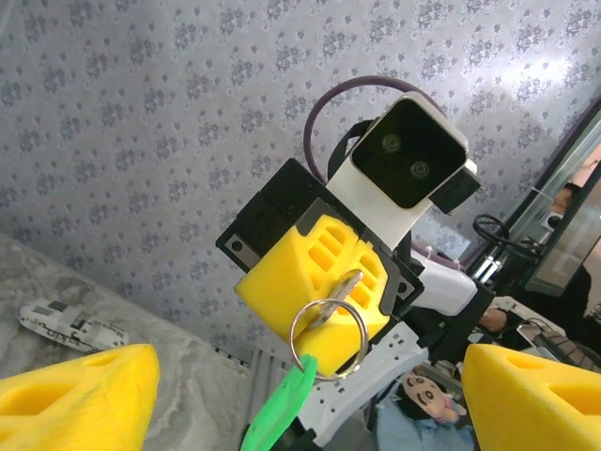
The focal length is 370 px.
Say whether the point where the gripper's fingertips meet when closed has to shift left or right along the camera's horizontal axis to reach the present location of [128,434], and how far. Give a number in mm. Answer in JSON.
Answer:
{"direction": "left", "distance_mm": 40}

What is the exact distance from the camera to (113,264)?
0.78m

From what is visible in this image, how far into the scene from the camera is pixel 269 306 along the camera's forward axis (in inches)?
4.95

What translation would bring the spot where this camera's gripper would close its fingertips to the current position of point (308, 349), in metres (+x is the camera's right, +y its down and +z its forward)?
(0.000, 0.003, 0.022)

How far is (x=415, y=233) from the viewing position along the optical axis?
2.494ft

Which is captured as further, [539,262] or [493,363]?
[539,262]

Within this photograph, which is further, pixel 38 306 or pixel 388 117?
pixel 38 306

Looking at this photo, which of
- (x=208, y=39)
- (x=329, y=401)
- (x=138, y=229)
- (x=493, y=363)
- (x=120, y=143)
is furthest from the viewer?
(x=138, y=229)

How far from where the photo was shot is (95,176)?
727mm

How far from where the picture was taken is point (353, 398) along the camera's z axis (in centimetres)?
47.9

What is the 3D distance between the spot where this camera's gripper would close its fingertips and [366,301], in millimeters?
52

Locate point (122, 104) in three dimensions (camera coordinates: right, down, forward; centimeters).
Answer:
(-34.4, -22.8, 68.9)

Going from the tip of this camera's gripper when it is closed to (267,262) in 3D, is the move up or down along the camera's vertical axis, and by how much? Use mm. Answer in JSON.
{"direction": "up", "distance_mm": 22}

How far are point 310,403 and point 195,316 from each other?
40.7 centimetres

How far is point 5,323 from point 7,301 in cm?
5.0

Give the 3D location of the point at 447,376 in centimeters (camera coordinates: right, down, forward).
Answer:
(47.6, 50.2, 122.4)

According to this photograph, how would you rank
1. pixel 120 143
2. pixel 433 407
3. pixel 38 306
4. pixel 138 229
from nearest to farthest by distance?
pixel 38 306 < pixel 120 143 < pixel 138 229 < pixel 433 407

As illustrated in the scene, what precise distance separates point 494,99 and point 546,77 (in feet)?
0.32

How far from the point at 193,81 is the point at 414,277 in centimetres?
61.8

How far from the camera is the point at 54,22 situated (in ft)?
2.13

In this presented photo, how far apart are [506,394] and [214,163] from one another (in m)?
0.70

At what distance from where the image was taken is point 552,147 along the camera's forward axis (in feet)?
2.33

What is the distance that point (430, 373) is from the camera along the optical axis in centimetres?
116.0

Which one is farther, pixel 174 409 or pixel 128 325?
pixel 128 325

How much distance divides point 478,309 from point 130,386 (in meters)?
0.49

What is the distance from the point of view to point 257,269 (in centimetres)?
13.5

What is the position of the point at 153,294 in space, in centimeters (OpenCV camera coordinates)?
(-32.9, 14.8, 79.6)
